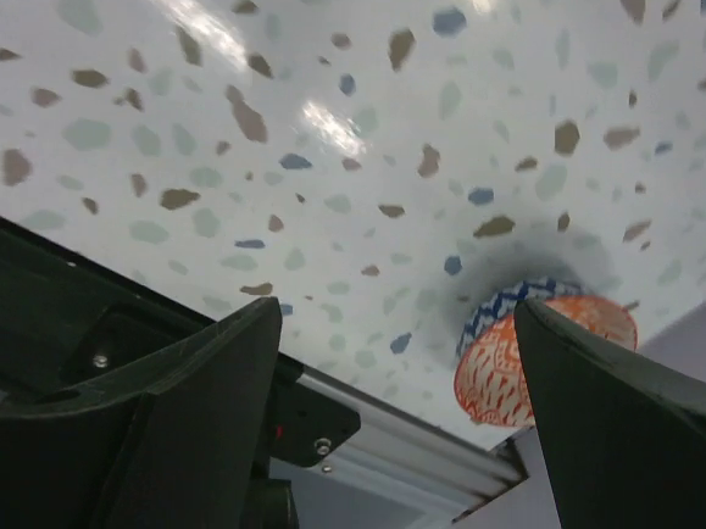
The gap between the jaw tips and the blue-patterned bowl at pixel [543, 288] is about 6.1 inches.
